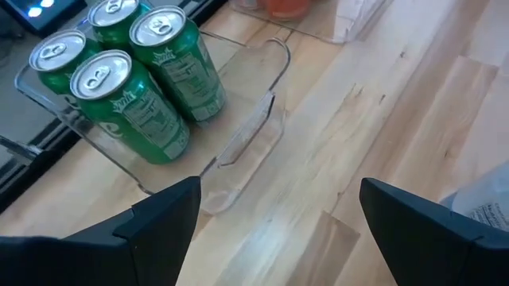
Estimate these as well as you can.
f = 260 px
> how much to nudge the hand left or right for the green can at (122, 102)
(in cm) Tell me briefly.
Just about 12 cm to the left.
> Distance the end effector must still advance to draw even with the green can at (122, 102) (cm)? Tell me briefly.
Estimated 12 cm.
